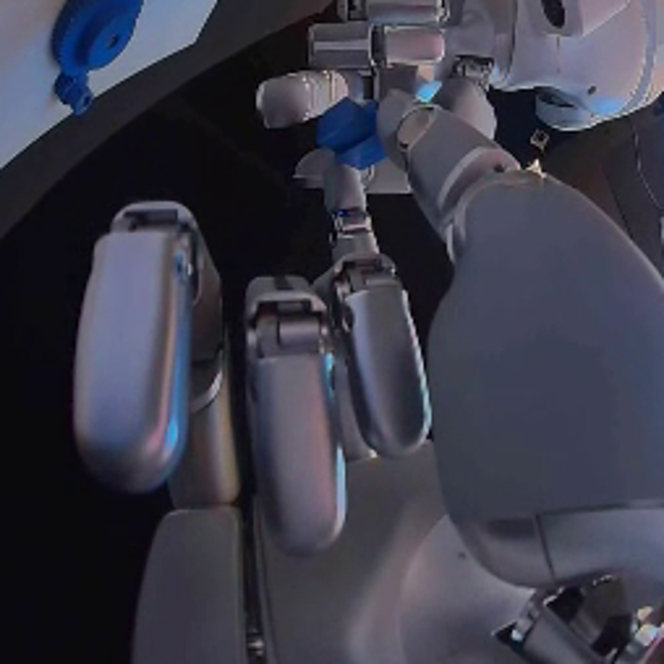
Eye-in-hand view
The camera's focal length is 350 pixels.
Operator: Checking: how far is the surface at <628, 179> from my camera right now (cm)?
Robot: 158.0 cm
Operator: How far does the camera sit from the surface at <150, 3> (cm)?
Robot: 19.2 cm
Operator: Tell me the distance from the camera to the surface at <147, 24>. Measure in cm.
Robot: 21.1 cm
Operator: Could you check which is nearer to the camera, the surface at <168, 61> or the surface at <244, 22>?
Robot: the surface at <168, 61>
